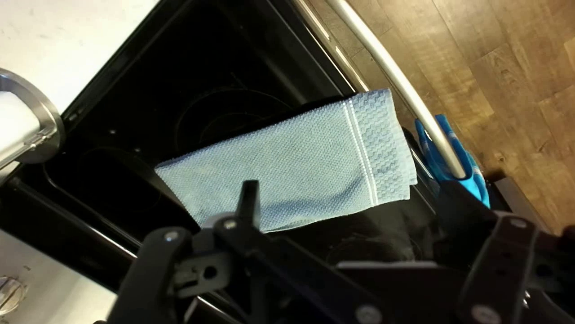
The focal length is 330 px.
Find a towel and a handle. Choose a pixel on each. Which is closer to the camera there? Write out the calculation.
Towel: at (328, 160), depth ~ 50.7 cm
Handle: at (352, 19), depth ~ 45.7 cm
Depths: 45.7 < 50.7
Closer to the camera: handle
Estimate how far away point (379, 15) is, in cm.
133.8
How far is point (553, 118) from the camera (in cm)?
153.2
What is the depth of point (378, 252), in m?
0.69
